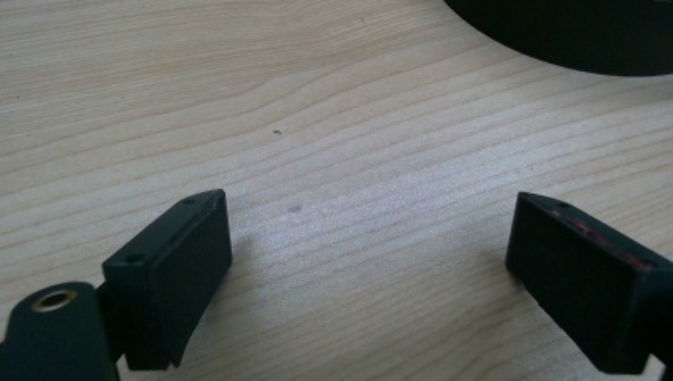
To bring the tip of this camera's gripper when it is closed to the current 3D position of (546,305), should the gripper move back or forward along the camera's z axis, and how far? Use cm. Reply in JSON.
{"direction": "back", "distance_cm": 3.7}

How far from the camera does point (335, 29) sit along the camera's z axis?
152 millimetres

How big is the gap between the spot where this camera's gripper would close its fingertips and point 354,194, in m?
0.008

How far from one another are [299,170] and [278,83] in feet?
0.14

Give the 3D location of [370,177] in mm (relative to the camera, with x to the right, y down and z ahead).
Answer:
(12, -5, 119)

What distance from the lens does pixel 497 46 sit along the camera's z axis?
0.490 ft

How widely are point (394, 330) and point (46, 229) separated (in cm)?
11.2

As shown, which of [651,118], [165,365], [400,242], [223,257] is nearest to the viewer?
[165,365]

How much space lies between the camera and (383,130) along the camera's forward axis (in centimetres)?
12.8

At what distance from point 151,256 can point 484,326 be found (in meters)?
0.09

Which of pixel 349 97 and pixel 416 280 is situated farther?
pixel 349 97

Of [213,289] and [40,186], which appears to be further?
[40,186]

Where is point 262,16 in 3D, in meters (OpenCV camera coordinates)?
(-0.033, -0.079, 0.155)

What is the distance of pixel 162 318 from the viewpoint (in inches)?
2.46

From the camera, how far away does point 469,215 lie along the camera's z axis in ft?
0.37

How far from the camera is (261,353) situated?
0.310ft

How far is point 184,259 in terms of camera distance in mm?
70

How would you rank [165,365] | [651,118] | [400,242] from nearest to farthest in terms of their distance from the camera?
[165,365], [400,242], [651,118]

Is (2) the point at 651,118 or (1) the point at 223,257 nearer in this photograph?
(1) the point at 223,257

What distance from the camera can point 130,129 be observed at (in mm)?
126

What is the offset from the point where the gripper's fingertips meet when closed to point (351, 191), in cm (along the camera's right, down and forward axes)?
(-0.5, -0.7, 0.3)

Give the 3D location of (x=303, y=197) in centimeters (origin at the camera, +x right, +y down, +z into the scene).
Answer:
(-1.1, 0.2, 11.5)

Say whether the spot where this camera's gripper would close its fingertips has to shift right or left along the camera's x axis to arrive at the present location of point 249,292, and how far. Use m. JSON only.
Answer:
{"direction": "left", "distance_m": 0.035}

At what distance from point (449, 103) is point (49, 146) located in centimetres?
14.8

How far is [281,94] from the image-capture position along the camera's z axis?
135 millimetres

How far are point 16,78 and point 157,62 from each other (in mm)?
54

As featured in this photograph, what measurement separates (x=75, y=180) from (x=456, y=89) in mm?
143
